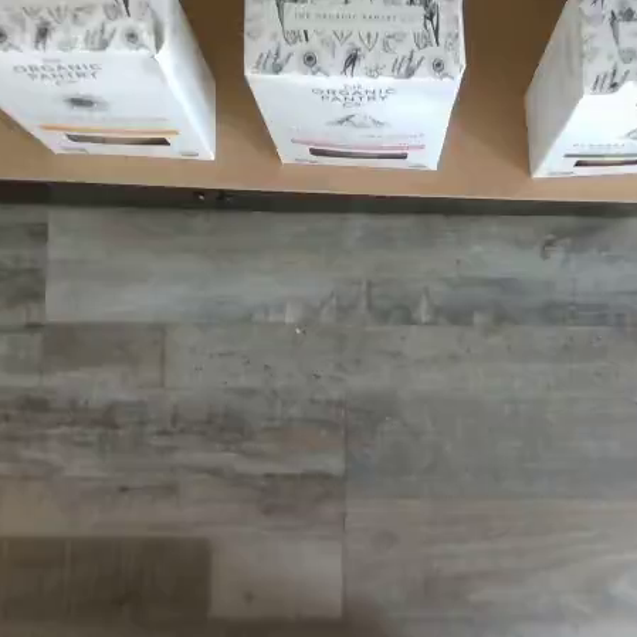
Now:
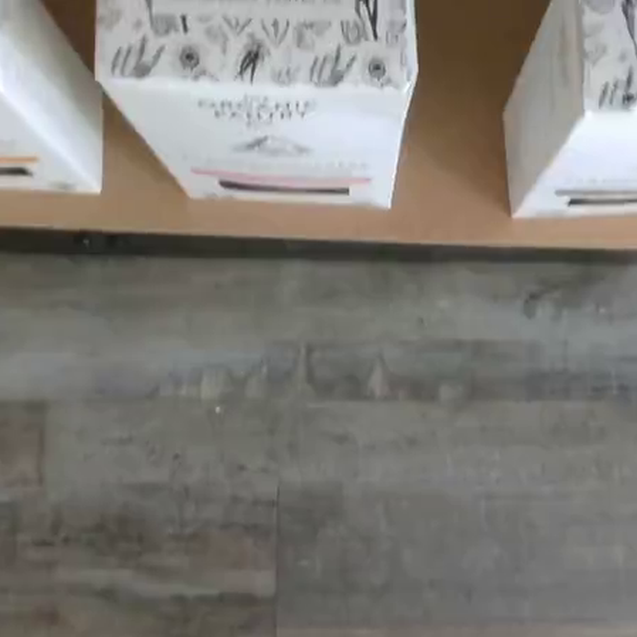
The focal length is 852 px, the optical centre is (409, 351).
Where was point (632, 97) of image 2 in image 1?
[616, 84]
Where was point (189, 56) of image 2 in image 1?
[309, 58]
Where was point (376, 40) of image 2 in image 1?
[438, 46]
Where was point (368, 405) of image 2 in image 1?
[416, 328]
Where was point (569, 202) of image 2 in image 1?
[575, 164]
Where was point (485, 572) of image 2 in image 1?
[509, 459]
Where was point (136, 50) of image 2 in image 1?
[273, 54]
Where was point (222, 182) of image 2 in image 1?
[312, 149]
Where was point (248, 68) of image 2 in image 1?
[350, 66]
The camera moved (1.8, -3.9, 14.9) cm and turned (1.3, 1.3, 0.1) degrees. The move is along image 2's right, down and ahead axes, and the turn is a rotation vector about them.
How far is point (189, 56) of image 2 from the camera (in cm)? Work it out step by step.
In image 1: (309, 58)
Lens distortion: small
Corrected for the turn = (309, 58) rotated by (-1.3, -1.3, -0.1) degrees = (290, 79)
Parallax in x = 290 − 189 = 101 px
Pixels from centre = 290 − 409 = -119 px
Depth = (focal length × move right − pixels from centre × move ahead) ÷ parallax = (852 × 1.8 − (-119) × 14.9) ÷ 101 = (1533.6 − (-1773.1)) ÷ 101 = 3306.7 ÷ 101 = 32.7 cm
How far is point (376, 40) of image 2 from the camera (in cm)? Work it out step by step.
In image 1: (438, 46)
Lens distortion: small
Corrected for the turn = (438, 46) rotated by (-1.3, -1.3, -0.1) degrees = (418, 68)
Parallax in x = 418 − 376 = 42 px
Pixels from centre = 418 − 409 = 9 px
Depth = (focal length × move right − pixels from centre × move ahead) ÷ parallax = (852 × 1.8 − 9 × 14.9) ÷ 42 = (1533.6 − 134.1) ÷ 42 = 1399.5 ÷ 42 = 33.3 cm
